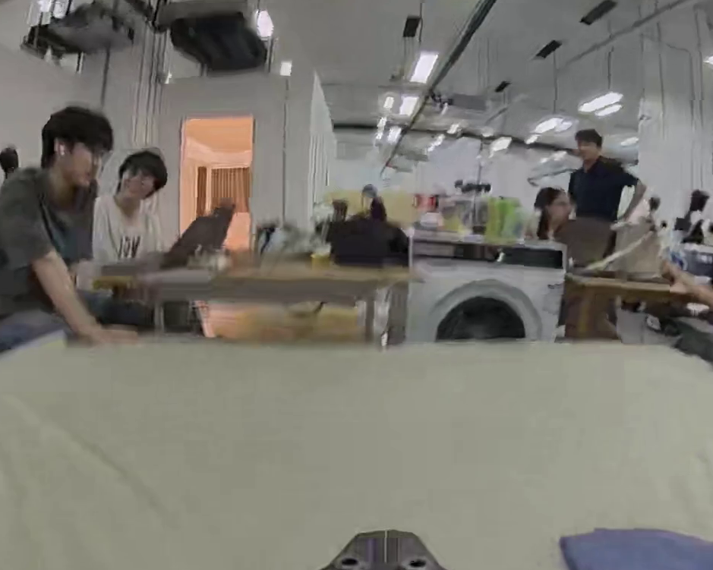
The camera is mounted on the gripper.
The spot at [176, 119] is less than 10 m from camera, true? yes
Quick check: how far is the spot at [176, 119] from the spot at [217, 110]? About 0.62 m apart.
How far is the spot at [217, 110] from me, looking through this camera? Somewhere near 5.95 m.
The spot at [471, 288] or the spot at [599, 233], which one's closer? Should be the spot at [471, 288].
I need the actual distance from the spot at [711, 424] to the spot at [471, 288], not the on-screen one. Around 0.94 m.
